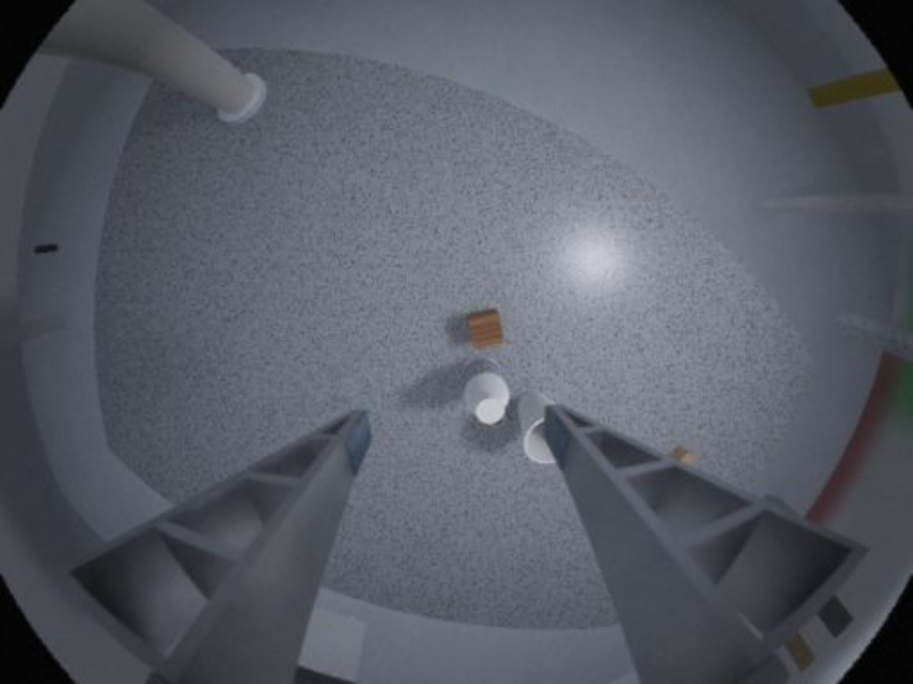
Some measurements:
Which way should the end effector shift to line up with the block at [485, 328], left or right?
=> Right.
Give the distance from the end effector fingertips to the bottle. Roughly is fine.
=> About 9 in.
How much left-right adjustment before the fingers are lined up with the cup? Roughly is fine.
=> Right: 4 in.
